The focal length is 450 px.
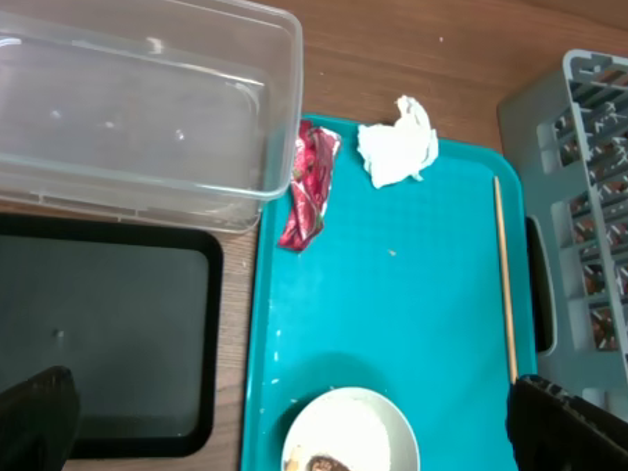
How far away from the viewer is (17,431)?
2.87 inches

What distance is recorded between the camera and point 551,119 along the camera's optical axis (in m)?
0.505

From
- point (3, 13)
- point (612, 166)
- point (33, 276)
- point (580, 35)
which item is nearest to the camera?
point (33, 276)

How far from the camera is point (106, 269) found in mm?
398

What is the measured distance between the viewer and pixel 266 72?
0.475 m

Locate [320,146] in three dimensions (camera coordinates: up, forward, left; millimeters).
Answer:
(92, 466, -7)

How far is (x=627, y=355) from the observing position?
16.29 inches

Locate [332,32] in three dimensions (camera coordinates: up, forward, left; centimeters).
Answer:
(24.6, 54.4, -2.1)

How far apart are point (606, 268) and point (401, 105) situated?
0.255 meters

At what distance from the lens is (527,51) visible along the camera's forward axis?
629mm

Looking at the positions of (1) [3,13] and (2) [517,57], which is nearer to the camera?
(1) [3,13]

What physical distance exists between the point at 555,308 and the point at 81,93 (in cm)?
53.3

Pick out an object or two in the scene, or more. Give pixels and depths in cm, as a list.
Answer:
- black tray (45, 330): 37.2 cm

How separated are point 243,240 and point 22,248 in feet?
0.641

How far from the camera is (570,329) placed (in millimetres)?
465

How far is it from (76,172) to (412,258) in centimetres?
33.1

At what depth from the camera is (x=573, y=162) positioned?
1.553 ft

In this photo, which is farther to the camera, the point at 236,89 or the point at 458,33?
the point at 458,33
